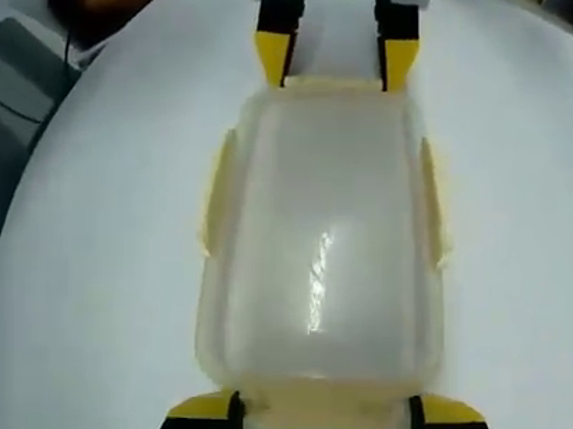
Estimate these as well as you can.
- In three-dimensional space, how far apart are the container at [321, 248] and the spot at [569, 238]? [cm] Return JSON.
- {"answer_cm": 16.5}
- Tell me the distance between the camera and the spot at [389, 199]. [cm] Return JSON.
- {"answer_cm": 14.2}
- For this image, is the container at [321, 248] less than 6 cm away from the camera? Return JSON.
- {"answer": false}
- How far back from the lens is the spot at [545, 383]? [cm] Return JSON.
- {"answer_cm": 9.1}
